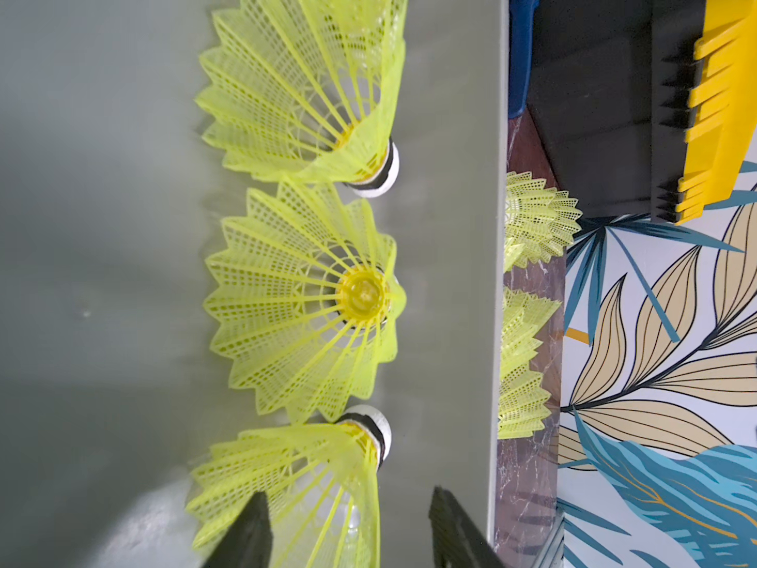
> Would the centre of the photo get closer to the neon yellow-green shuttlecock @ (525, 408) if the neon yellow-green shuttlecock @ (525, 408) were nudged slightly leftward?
yes
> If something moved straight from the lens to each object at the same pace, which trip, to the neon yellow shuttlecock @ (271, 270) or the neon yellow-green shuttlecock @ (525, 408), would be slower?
the neon yellow-green shuttlecock
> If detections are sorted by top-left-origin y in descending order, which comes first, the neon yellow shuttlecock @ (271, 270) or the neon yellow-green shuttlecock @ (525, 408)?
the neon yellow-green shuttlecock
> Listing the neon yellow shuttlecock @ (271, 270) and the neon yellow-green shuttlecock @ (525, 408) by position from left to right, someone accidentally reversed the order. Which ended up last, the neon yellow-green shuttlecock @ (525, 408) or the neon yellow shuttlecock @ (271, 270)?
the neon yellow shuttlecock
